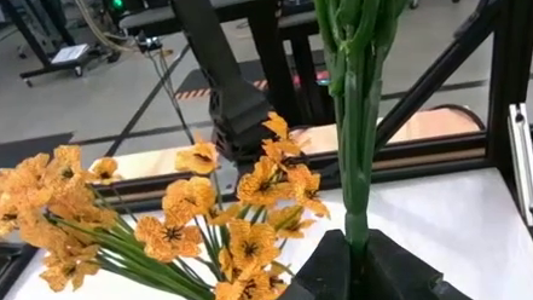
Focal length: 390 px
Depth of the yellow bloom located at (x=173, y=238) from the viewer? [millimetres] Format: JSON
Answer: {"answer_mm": 219}
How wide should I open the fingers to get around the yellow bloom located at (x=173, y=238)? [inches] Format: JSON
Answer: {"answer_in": 1.3}
